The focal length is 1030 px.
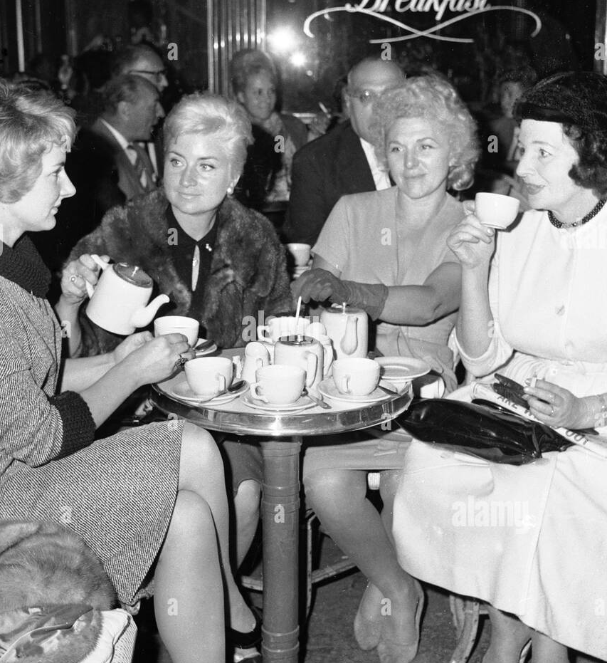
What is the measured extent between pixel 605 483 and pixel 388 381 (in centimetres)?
57

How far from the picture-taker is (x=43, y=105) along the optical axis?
235 cm

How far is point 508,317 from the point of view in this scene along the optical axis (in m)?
2.81

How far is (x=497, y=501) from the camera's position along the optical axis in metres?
2.56

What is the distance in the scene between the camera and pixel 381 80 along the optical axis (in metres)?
4.49

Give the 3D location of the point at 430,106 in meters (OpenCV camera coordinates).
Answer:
(0.38, -0.68, 3.15)

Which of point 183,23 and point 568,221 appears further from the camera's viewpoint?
point 183,23

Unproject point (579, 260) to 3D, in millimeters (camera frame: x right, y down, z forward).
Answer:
(713, -183, 2676)

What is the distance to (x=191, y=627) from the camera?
2.27 meters

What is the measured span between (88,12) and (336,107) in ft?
14.7

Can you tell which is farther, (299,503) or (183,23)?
(183,23)

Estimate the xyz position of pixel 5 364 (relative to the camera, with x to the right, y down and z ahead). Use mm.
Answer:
(-609, 68, 2081)

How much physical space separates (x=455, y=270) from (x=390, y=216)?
0.31 metres

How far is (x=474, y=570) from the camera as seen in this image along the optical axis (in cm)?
258

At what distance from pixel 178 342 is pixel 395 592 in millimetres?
1127

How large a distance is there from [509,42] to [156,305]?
5637 mm

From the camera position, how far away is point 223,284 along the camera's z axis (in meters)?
3.11

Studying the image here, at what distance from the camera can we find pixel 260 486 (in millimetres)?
2991

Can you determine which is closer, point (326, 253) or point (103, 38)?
point (326, 253)

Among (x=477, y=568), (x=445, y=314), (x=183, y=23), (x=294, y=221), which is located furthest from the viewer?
(x=183, y=23)

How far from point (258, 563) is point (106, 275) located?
145 cm

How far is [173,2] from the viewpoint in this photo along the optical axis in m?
8.96

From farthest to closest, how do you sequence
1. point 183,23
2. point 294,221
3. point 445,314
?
point 183,23 → point 294,221 → point 445,314
